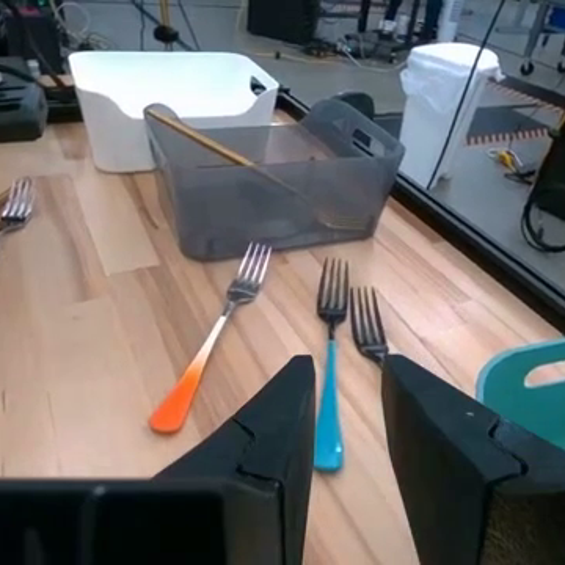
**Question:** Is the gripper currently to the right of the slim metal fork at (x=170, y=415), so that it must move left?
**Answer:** yep

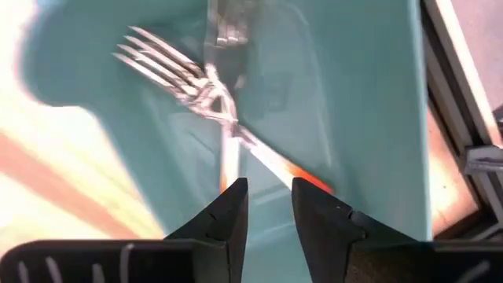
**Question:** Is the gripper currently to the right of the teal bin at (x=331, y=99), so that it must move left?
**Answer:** nope

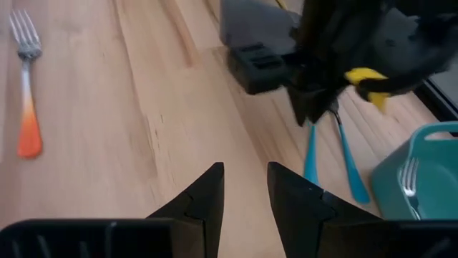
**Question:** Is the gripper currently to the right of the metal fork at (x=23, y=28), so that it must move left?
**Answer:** yep

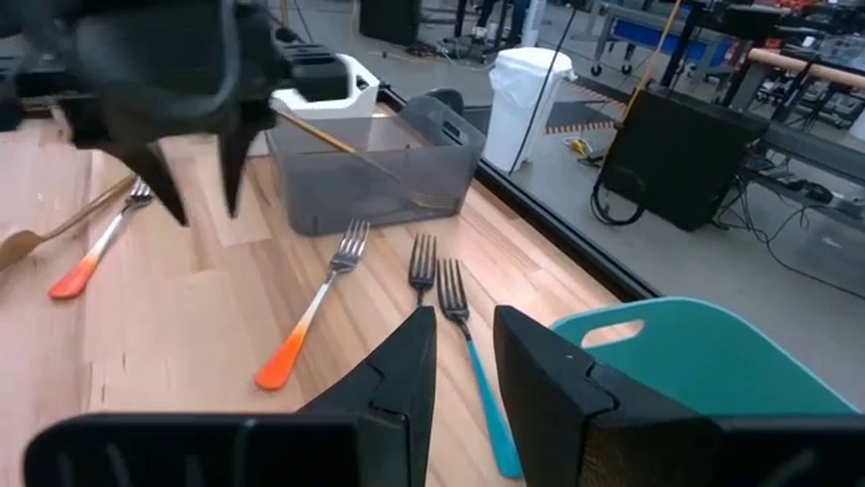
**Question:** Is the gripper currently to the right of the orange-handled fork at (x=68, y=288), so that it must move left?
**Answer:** yep

